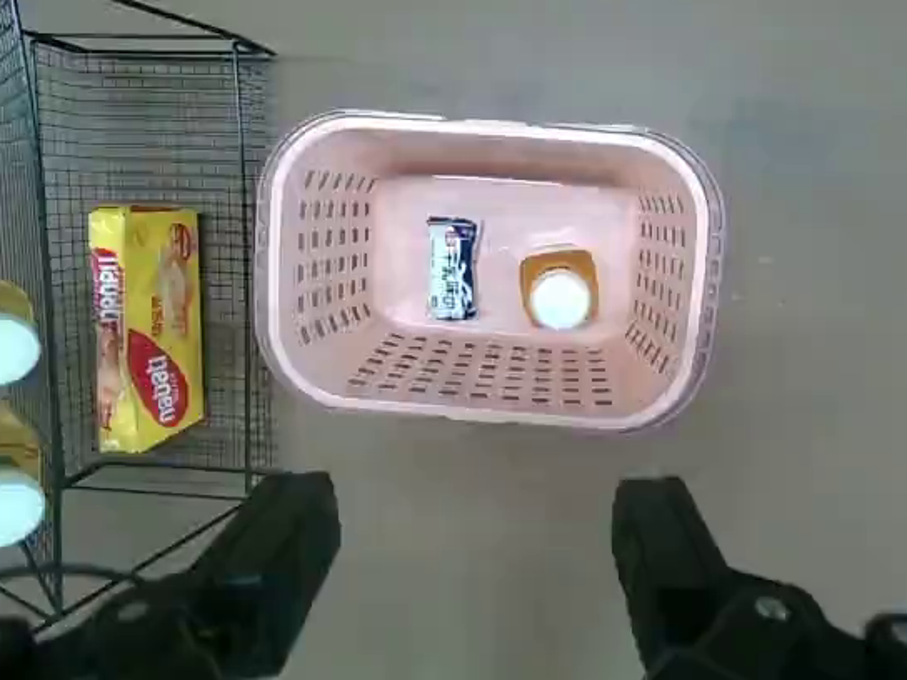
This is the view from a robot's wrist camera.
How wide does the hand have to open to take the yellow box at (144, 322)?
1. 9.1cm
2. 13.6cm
1

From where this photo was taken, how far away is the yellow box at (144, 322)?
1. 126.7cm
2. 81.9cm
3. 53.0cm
3

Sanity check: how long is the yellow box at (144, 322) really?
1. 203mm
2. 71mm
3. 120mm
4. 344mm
1

